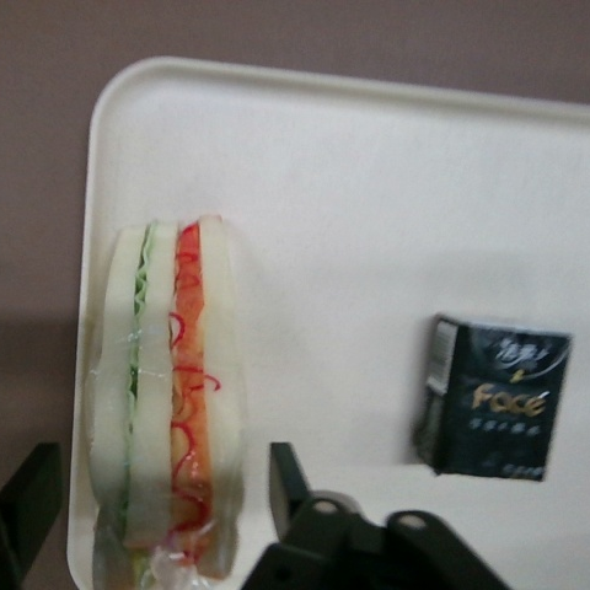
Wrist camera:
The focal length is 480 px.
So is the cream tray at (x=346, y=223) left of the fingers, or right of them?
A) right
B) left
A) right
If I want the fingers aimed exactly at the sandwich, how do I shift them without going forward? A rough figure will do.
left 7 millimetres, up 19 millimetres
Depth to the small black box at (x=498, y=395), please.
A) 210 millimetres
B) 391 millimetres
A) 210 millimetres
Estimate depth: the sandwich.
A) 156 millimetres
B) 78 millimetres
A) 156 millimetres
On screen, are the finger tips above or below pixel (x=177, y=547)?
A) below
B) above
B) above
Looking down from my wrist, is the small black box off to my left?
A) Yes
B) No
B) No
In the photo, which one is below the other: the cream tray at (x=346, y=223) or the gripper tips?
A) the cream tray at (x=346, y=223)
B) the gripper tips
B) the gripper tips
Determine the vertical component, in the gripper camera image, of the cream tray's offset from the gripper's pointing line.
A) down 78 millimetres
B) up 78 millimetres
B) up 78 millimetres
